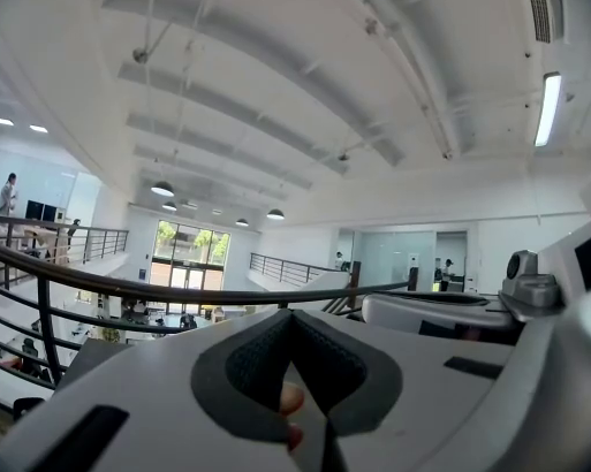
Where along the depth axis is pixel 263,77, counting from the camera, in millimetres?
Its depth is about 2159 millimetres.
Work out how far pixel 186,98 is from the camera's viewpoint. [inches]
About 93.0 inches.
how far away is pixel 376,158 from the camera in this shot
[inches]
Close to 145.7 inches.
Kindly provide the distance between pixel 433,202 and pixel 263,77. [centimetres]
About 395.0 centimetres.
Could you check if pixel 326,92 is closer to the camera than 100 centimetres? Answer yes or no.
no
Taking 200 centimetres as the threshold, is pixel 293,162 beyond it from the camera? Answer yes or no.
yes
